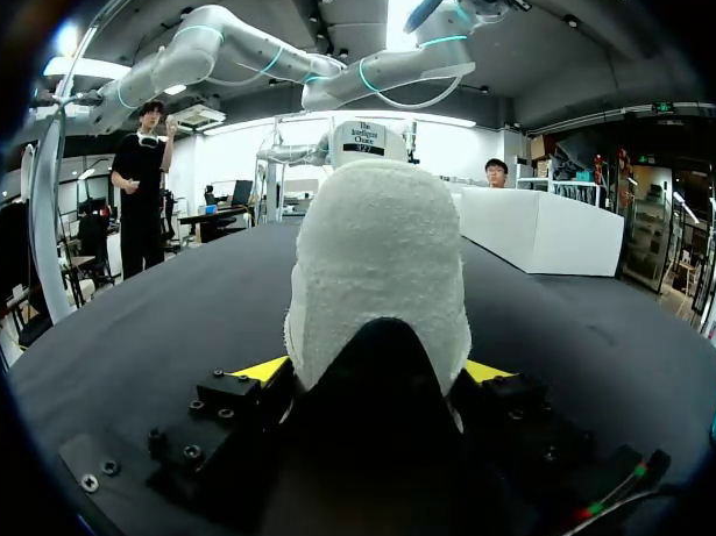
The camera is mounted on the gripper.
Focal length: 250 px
- Would you say pixel (473, 129) or pixel (288, 164) is farther from the camera?
- Pixel (473, 129).
- Tell me the distance from the viewpoint to pixel (466, 174).
- 4.17 meters.
- Camera-to-pixel (402, 329) range?
- 0.07 meters.
- Which is the far one, pixel (340, 142) or pixel (262, 126)?
- Pixel (262, 126).
